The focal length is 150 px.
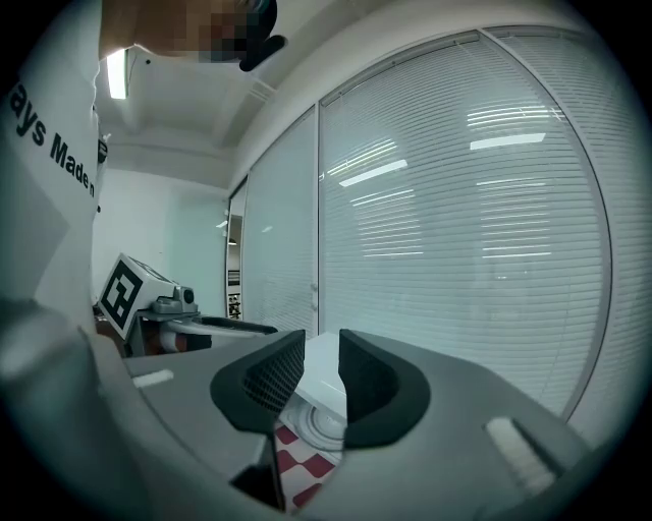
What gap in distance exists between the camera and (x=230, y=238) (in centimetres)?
240.6

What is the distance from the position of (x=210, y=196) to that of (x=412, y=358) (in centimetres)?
306.7

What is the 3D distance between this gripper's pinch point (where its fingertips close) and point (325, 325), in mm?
672

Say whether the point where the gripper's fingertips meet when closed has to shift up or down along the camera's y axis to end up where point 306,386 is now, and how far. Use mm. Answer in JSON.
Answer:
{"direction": "down", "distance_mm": 258}

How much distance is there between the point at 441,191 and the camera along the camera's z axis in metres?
0.412

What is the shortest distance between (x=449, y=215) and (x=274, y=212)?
1087 millimetres

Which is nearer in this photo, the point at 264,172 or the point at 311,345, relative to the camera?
the point at 311,345

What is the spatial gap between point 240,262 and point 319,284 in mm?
1313

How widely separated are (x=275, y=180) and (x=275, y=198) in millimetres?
178

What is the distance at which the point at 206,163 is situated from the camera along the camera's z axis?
6.689 feet

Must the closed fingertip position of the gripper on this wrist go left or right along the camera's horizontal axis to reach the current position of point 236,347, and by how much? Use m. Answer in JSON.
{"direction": "left", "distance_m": 0.041}

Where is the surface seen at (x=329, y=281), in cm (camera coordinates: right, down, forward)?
(1.8, 11.9, 71.3)

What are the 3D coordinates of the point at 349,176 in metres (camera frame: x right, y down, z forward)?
(0.111, -0.367, 0.658)

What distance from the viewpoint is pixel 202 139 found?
1.912 metres

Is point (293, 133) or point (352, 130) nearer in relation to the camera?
point (352, 130)

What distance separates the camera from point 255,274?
52.57 inches

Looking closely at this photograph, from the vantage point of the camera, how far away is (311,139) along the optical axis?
869mm

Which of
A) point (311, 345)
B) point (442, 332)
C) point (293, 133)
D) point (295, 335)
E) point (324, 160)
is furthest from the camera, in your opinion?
point (293, 133)

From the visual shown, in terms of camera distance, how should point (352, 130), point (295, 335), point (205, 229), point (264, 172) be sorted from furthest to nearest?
point (205, 229), point (264, 172), point (352, 130), point (295, 335)

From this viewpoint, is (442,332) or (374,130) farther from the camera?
(374,130)

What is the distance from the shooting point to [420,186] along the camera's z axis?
45.9 cm

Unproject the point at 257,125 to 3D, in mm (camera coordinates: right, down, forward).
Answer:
(-987, -1884, 1714)

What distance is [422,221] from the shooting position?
0.457 metres

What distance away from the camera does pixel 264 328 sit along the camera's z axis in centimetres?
16.7

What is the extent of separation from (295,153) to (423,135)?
85.2 cm

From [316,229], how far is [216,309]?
97.74 inches

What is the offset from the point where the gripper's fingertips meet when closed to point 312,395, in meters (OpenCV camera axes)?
(-0.023, 0.257, 0.165)
